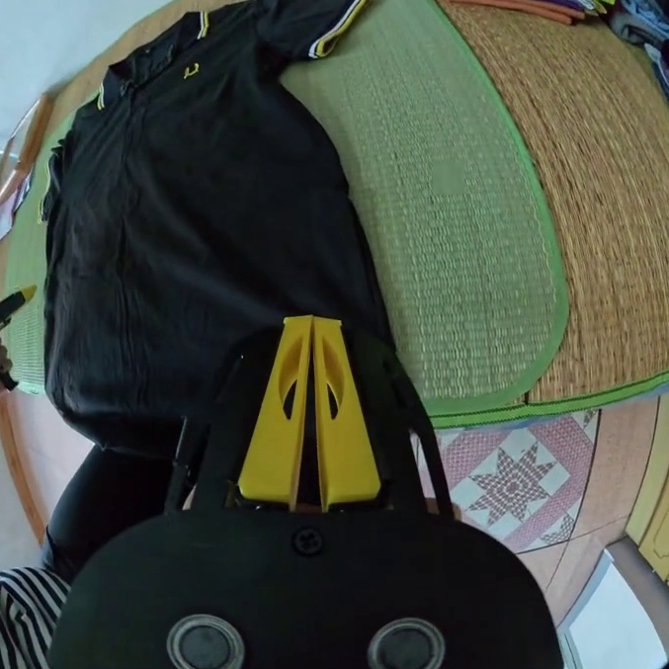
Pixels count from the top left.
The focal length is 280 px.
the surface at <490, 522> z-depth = 0.814 meters
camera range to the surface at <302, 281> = 0.276 meters
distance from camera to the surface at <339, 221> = 0.266 meters
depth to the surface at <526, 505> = 0.787 meters
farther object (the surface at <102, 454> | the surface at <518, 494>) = the surface at <518, 494>
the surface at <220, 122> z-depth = 0.304 meters
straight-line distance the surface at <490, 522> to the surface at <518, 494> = 0.147 meters
